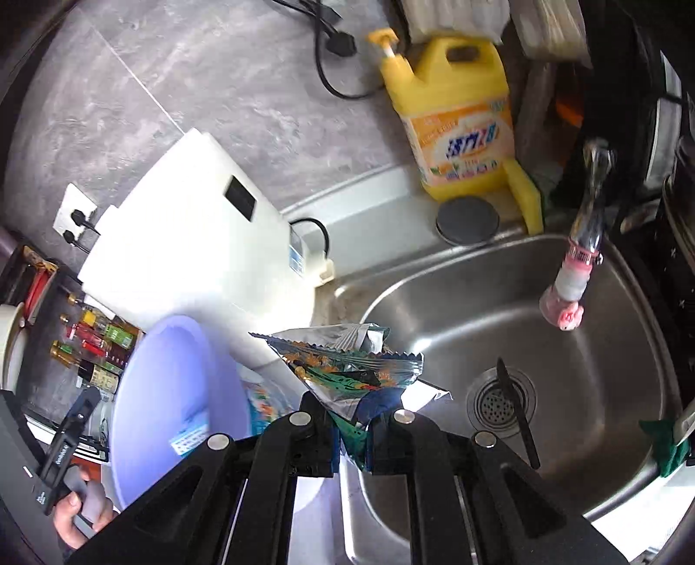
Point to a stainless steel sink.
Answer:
(608,347)

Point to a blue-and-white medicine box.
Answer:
(189, 435)

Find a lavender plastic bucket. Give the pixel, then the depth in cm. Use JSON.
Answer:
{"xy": [169, 378], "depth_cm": 21.9}

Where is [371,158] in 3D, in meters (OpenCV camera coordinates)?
(0.035, -0.198, 0.343)

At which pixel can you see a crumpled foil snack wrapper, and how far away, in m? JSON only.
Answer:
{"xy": [347, 370], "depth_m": 0.097}

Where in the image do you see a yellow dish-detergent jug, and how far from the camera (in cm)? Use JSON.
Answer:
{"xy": [455, 109], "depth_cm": 21.0}

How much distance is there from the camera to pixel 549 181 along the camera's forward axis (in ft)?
0.875

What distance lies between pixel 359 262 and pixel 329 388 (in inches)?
10.45

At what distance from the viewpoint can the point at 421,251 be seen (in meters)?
0.312

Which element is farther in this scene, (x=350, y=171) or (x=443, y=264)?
(x=350, y=171)

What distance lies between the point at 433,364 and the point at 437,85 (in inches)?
14.52

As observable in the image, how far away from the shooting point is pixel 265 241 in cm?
26.3

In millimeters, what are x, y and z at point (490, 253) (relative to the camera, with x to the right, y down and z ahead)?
(168, -52, 280)

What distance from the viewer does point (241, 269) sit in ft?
0.745

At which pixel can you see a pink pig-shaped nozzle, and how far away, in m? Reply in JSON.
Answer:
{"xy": [568, 300], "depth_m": 0.161}

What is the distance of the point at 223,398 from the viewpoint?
0.133 metres

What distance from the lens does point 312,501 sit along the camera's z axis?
21.3cm

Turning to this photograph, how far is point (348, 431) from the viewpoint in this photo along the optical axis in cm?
8.4

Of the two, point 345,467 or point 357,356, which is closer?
point 357,356

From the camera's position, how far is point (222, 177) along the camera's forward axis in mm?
216

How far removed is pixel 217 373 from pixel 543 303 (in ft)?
0.851

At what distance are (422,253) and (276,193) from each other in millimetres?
238

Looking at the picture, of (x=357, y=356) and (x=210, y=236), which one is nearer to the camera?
(x=357, y=356)
